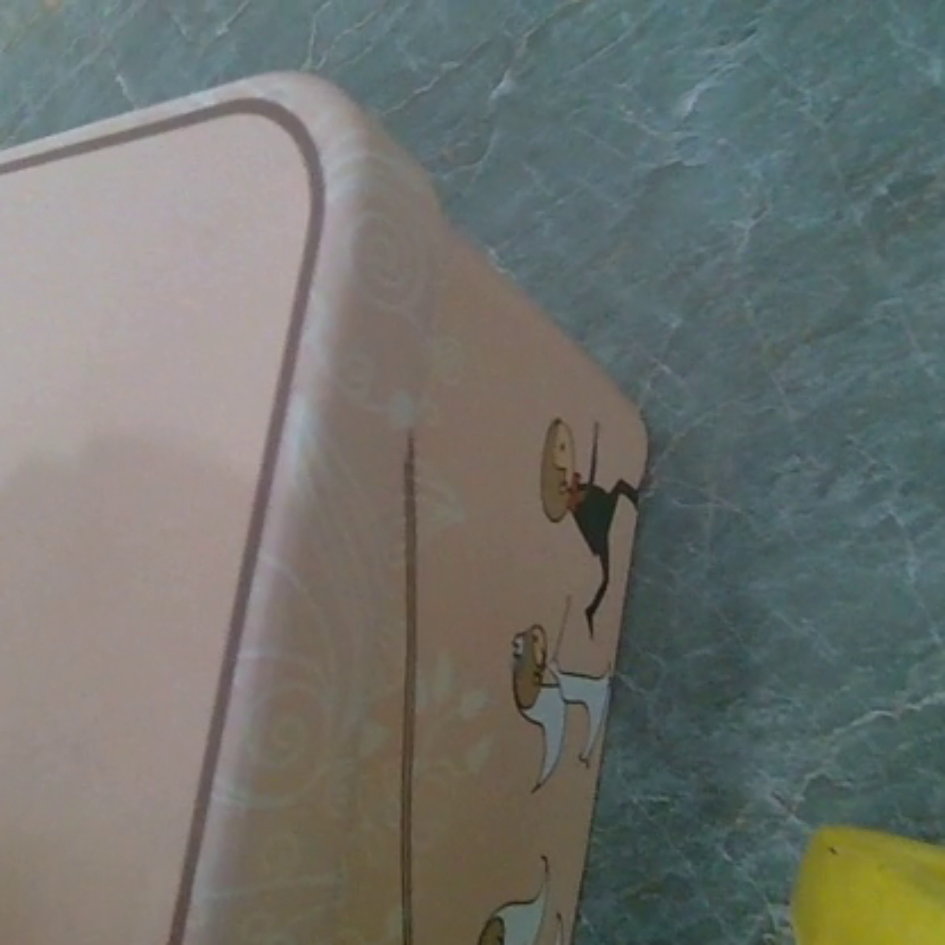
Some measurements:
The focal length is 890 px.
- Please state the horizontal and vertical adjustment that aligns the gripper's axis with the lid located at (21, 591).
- Go 33 mm left and 29 mm up.
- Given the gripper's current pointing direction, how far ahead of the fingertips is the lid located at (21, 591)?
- 9 mm along the approach axis.
